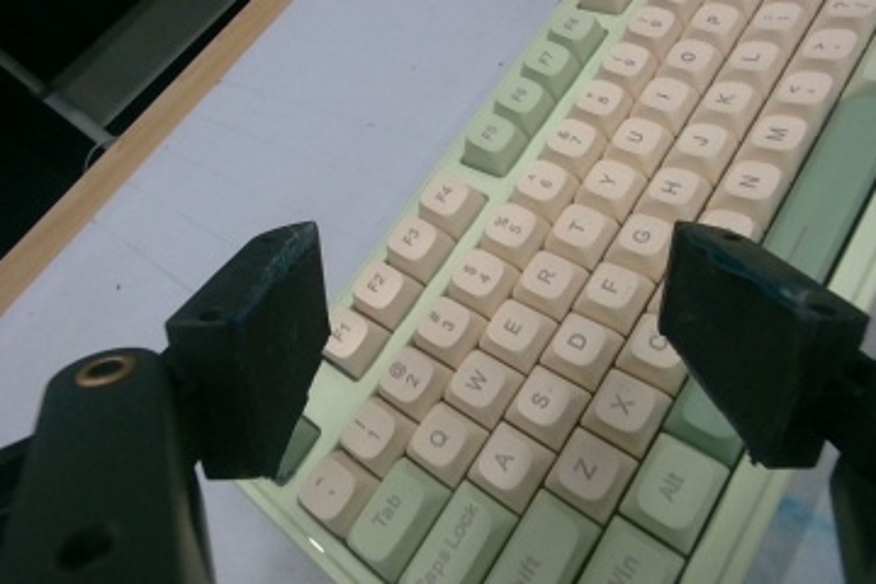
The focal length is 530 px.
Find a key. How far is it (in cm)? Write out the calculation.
Pixel: (412, 495)
Edges: (369, 501), (421, 536)
Apparent size = √((421 - 369)² + (536 - 501)²) = 63 px
Actual size ≈ 1.7 cm
Depth = focal length · actual size / apparent size = 530 · 1.7 / 63 = 14.3 cm
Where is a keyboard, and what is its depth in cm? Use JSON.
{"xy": [514, 453], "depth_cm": 13.7}
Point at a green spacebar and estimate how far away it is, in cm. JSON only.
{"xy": [806, 239], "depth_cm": 13.9}
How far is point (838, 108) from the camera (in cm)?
15.8
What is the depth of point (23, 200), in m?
1.34
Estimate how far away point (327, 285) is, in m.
0.23
